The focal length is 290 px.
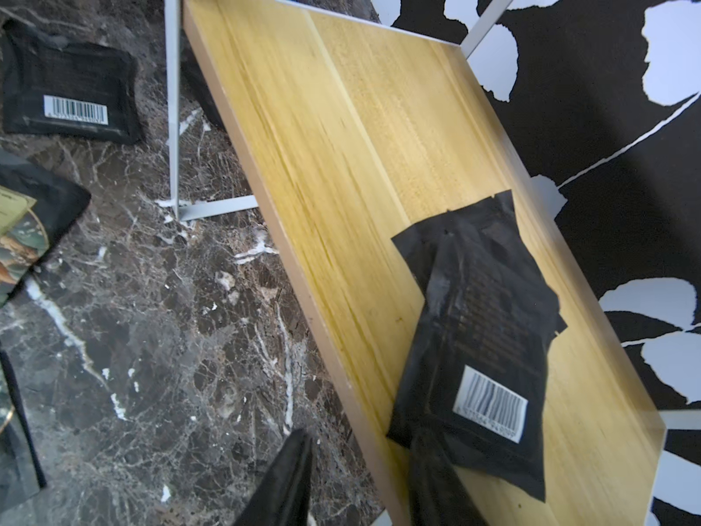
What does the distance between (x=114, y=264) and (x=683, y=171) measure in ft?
1.730

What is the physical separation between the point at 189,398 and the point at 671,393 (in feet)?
1.675

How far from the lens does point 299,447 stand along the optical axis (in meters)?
0.079

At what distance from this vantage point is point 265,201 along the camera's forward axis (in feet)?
0.346

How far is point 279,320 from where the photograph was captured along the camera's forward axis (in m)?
0.255

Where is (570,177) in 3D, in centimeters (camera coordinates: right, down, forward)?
(28.3, -10.2, 37.5)

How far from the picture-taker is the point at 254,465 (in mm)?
210

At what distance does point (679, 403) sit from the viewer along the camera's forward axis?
1.088ft

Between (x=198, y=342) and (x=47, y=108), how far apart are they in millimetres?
195

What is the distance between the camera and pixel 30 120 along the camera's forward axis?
0.217 m

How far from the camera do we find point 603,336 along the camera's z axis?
0.609ft

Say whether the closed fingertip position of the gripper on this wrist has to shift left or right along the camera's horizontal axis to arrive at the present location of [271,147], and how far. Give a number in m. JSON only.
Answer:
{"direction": "left", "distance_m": 0.032}

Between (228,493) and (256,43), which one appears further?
(228,493)

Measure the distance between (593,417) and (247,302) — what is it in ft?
0.784

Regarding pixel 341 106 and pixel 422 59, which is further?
pixel 422 59

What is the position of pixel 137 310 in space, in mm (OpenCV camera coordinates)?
(-150, 32, 210)

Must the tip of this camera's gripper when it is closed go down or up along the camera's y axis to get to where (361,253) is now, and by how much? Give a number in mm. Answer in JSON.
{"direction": "up", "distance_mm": 56}

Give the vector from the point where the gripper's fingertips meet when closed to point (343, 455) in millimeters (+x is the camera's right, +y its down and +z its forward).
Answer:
(-8, 96, 148)

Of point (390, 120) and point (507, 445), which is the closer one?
point (507, 445)

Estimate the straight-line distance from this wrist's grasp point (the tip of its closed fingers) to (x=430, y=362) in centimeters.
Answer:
3.5

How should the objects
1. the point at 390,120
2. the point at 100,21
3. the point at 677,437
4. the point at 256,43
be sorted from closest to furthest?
1. the point at 256,43
2. the point at 390,120
3. the point at 100,21
4. the point at 677,437

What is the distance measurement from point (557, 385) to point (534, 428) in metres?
0.046

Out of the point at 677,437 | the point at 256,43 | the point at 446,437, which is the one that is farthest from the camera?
the point at 677,437

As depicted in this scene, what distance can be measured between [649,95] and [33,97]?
55.6cm

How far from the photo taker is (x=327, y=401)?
25.0 cm

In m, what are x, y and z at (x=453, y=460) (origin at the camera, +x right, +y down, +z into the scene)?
(0.035, 0.062, 0.098)

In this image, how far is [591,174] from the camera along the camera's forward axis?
35.7cm
